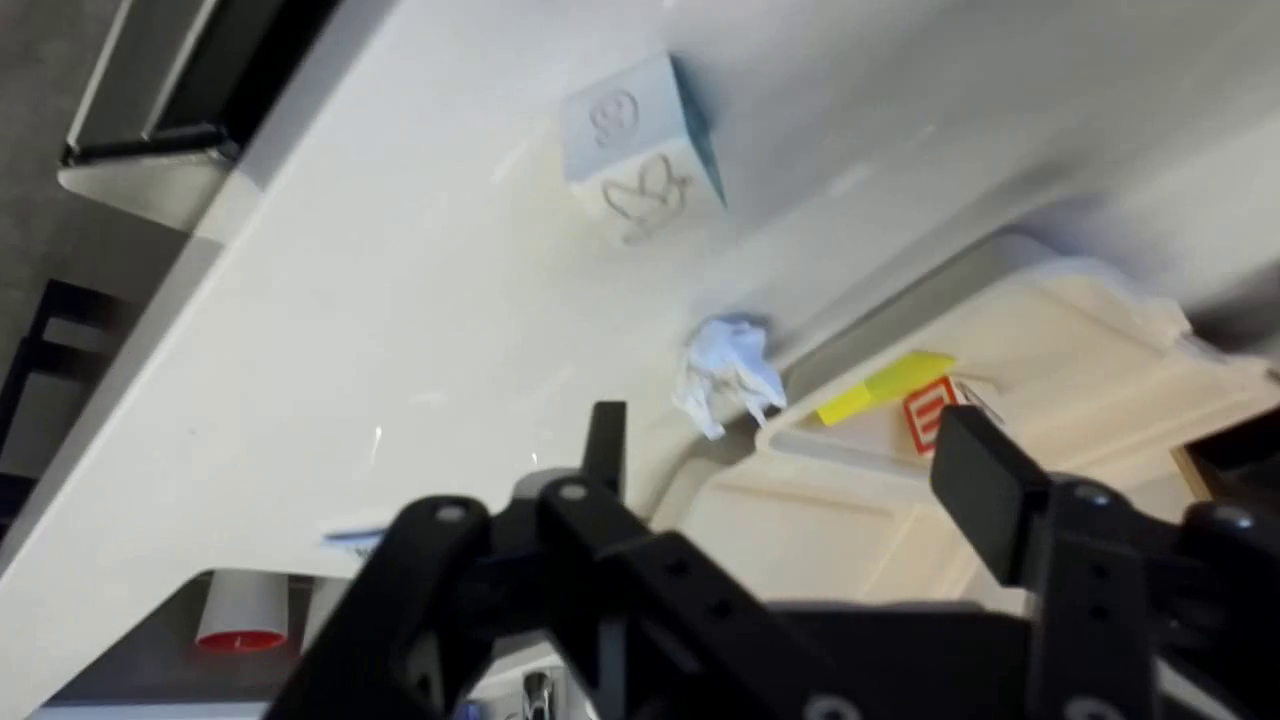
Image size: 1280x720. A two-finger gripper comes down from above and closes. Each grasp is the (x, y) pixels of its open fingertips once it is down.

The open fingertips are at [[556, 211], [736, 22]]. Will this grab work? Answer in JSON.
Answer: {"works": true}

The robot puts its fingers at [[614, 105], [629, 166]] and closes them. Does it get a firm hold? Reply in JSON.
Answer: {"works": false, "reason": "too_narrow"}

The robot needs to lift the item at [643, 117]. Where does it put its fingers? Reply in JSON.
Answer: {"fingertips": [[544, 175], [736, 90]]}

